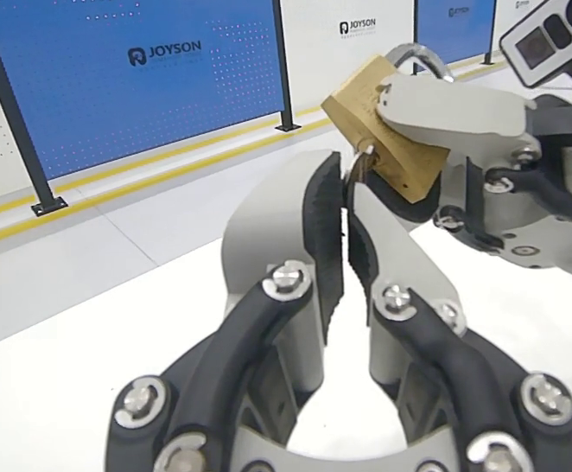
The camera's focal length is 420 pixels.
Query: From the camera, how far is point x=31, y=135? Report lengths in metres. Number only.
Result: 2.000
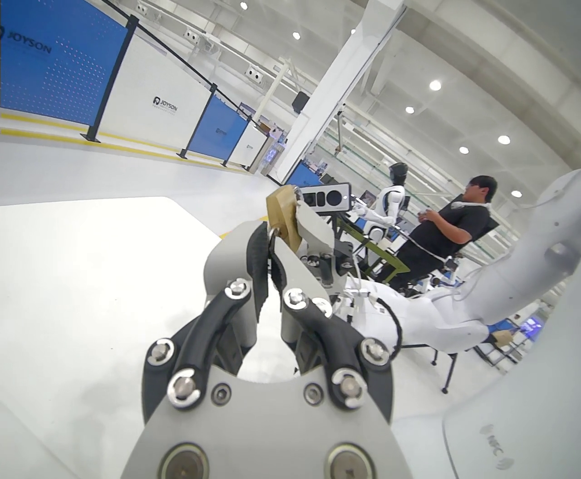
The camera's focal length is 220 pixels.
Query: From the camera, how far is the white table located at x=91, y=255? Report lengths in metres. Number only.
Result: 0.374
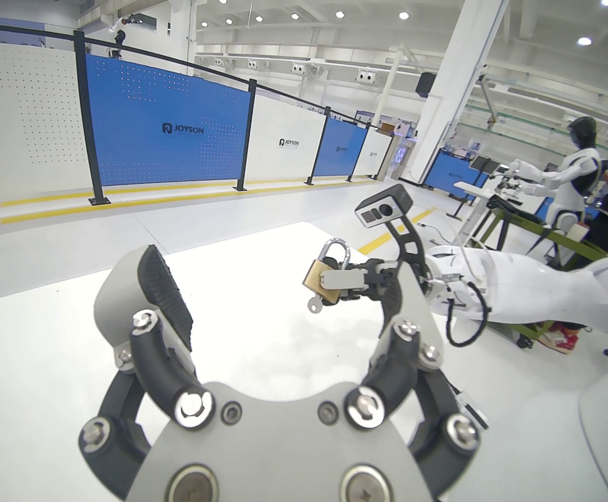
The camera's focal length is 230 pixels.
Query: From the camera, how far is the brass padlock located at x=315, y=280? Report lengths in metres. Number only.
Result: 0.257
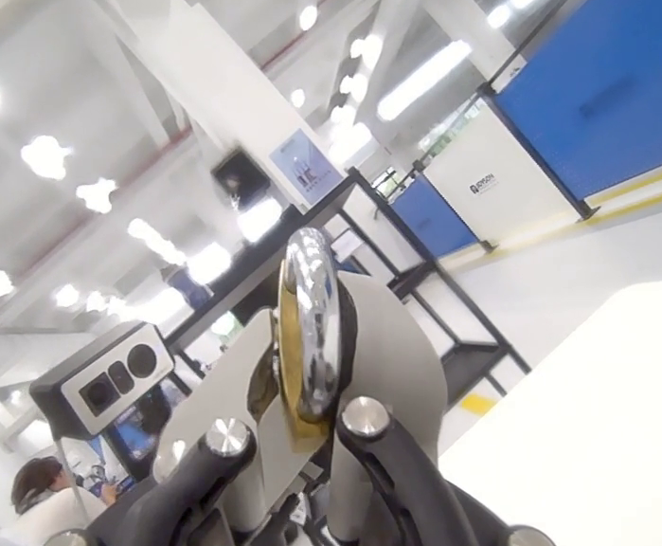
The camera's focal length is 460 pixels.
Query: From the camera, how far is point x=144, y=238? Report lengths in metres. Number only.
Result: 5.631
